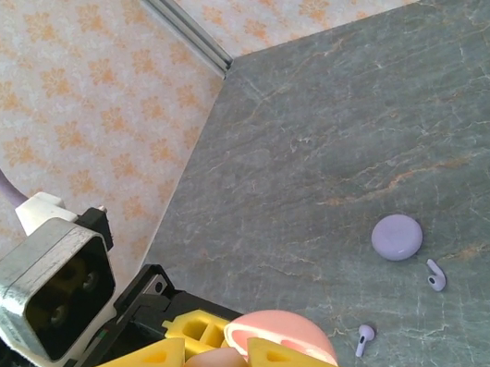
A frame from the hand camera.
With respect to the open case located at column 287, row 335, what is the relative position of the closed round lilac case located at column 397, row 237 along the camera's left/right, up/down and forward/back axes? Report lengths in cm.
15.8 cm right, 2.5 cm up, 23.5 cm forward

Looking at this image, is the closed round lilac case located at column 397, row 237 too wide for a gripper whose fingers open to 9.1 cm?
no

